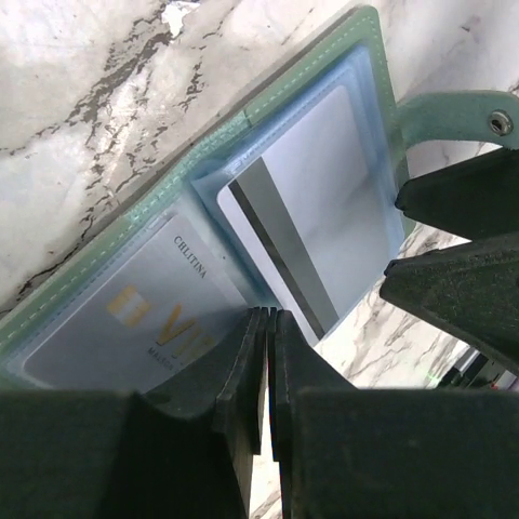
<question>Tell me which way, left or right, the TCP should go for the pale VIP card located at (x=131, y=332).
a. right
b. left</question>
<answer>b. left</answer>
